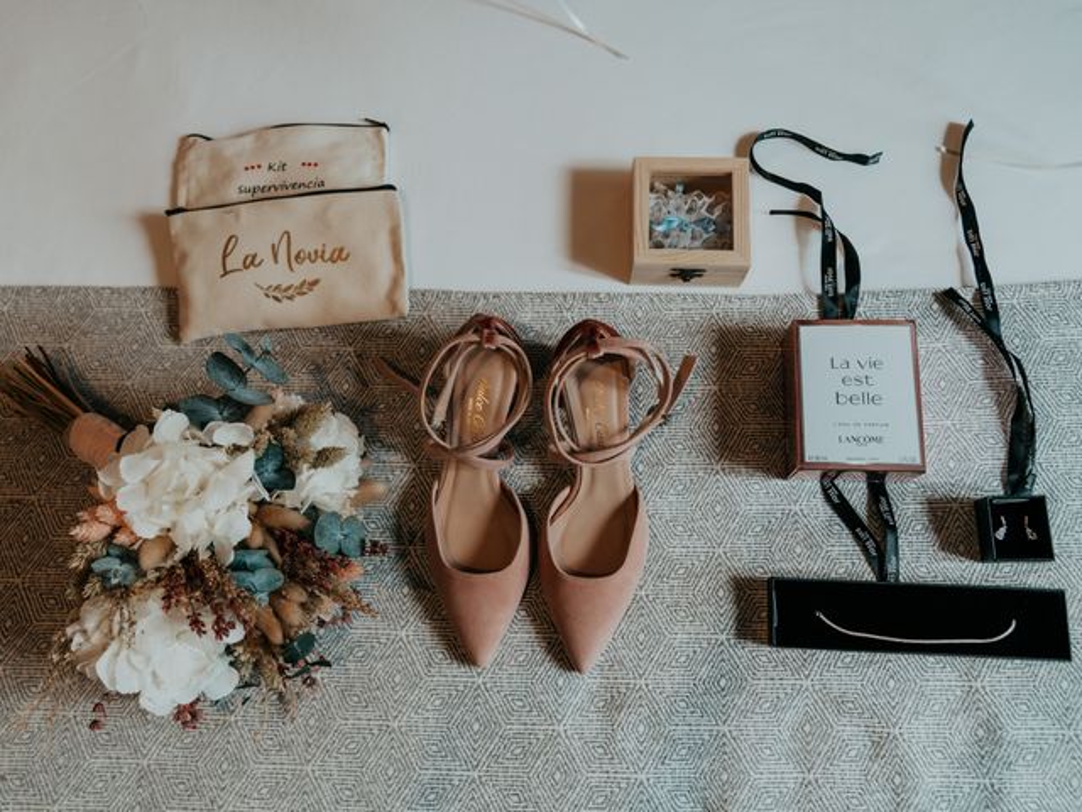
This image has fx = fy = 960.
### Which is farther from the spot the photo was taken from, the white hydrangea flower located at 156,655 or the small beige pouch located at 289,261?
the small beige pouch

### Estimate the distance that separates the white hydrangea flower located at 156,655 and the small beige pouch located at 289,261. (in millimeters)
roughly 290 millimeters

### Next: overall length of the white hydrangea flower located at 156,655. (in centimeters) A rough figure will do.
roughly 11 centimeters

